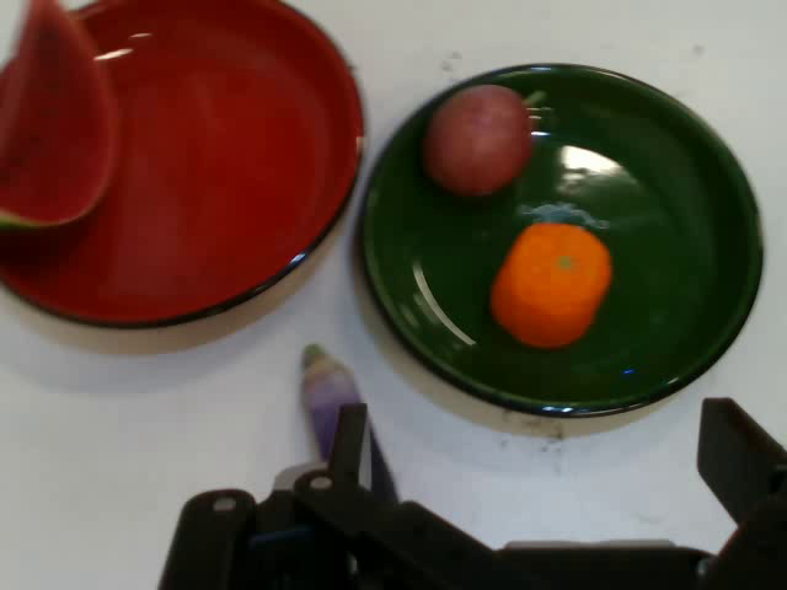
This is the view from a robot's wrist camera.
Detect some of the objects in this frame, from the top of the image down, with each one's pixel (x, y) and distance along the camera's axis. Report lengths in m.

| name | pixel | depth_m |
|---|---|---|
| red plate | [241, 132] | 0.482 |
| reddish round fruit | [477, 141] | 0.415 |
| green plate | [616, 156] | 0.464 |
| purple eggplant | [328, 385] | 0.395 |

